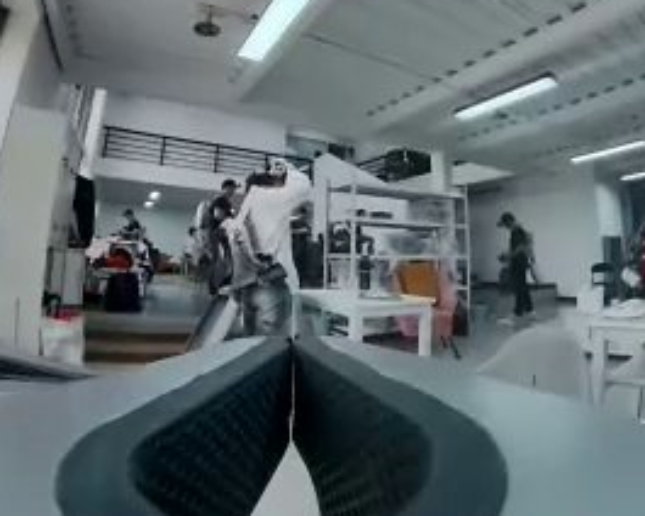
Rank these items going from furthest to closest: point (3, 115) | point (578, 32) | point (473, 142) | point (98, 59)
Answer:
1. point (473, 142)
2. point (98, 59)
3. point (578, 32)
4. point (3, 115)

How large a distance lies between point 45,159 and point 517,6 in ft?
12.326

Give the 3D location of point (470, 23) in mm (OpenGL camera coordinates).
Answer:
(1320, 1911, -2560)

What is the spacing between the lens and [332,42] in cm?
294.4

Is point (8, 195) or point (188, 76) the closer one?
point (8, 195)

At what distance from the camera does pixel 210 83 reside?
364.8cm

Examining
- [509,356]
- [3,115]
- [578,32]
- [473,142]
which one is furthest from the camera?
[473,142]

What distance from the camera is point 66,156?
7.298 ft

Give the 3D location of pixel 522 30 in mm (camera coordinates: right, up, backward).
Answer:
(1837, 1893, -2603)

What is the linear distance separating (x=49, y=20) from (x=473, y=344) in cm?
538.2

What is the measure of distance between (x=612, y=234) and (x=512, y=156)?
6.771 ft

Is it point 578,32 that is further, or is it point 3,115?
point 578,32

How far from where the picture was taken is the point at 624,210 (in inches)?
201.36

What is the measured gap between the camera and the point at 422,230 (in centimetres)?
491.4

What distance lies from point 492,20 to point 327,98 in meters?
2.216

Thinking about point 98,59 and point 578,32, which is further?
point 98,59

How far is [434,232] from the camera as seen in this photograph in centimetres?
497.9

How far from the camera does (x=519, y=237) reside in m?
5.351

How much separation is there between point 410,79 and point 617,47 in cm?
223.5

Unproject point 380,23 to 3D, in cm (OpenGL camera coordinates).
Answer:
(53.0, 193.9, -262.8)

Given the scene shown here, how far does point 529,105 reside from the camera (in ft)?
13.940

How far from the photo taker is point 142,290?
13.332 feet

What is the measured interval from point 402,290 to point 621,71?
3575 millimetres
